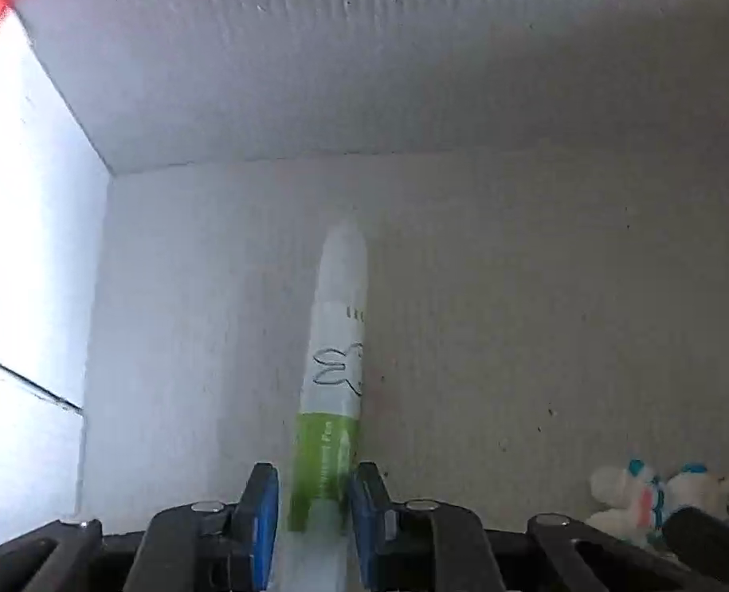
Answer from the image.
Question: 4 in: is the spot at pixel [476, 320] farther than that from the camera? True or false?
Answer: true

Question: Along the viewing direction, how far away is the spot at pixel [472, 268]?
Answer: Somewhere near 21.0 cm.

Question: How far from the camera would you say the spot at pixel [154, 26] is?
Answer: Somewhere near 17.7 cm.

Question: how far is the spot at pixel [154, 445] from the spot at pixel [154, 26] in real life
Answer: It's about 14.3 cm.

